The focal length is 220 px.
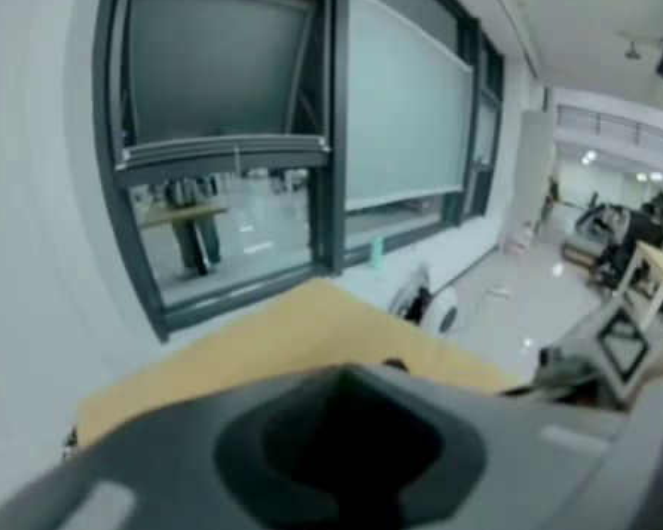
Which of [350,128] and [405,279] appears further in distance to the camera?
[405,279]

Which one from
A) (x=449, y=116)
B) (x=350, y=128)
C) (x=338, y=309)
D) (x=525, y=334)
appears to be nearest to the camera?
(x=338, y=309)

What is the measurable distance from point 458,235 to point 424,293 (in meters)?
1.146

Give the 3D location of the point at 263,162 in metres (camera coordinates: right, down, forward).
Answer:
(-0.266, -0.398, 0.809)

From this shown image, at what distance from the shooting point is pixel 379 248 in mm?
1287

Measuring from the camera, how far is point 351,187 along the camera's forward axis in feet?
4.012

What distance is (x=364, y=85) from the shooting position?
1.011 meters

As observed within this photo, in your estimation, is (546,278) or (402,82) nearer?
(402,82)

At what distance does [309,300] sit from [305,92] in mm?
989

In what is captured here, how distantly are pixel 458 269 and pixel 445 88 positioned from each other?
153.9 cm

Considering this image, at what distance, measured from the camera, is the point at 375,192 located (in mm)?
1351

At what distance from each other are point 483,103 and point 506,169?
92.1cm

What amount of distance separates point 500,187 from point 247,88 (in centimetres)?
300.8

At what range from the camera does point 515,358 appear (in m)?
1.120

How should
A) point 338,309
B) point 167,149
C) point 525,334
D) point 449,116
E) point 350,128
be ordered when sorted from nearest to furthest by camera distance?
point 338,309 < point 167,149 < point 350,128 < point 525,334 < point 449,116

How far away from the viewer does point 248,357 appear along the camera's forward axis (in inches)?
14.68

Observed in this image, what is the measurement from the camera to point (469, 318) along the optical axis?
4.795ft

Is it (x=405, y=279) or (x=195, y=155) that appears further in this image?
(x=405, y=279)

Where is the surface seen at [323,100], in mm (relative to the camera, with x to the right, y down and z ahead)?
(-41, -718, 839)

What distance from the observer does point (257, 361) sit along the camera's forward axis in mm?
365

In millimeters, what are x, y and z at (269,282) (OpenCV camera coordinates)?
(-315, 92, 1129)

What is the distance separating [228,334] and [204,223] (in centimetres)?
159.1

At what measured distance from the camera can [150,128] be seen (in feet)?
2.300
